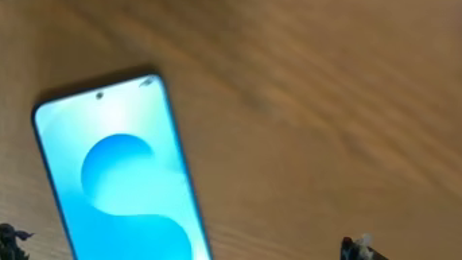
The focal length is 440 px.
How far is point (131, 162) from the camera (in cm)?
24.1
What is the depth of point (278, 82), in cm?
28.6
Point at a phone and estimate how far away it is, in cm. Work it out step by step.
Pixel: (104, 127)
Opposite edges: (68, 236), (194, 201)
Apparent size = sqrt((194 - 68)^2 + (236 - 201)^2) = 131 px
Actual size: about 7.2 cm
Distance = focal length * actual size / apparent size = 440 * 7.2 / 131 = 24.2 cm
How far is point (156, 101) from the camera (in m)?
0.25
